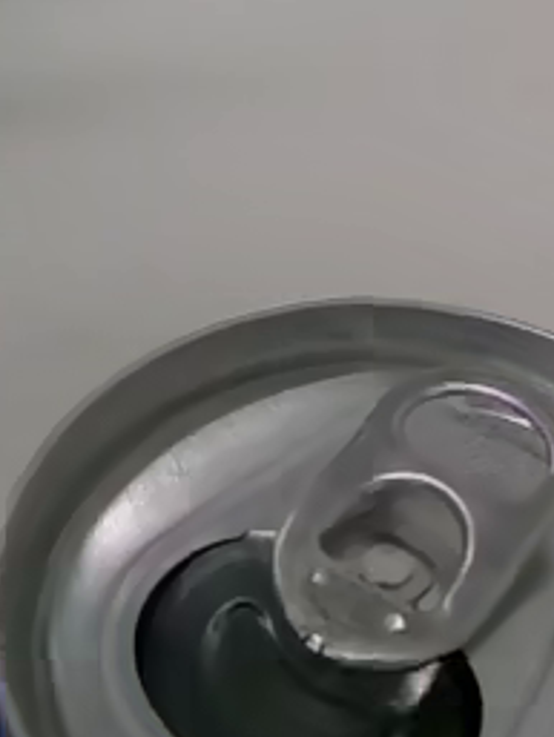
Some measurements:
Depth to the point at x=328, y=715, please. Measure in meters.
0.073 m

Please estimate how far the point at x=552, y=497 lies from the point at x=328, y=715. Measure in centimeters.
2.2 cm

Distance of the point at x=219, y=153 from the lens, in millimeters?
315 mm

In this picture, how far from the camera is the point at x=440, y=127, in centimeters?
32.6 cm

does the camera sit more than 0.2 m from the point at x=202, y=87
Yes

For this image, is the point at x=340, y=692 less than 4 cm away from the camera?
No

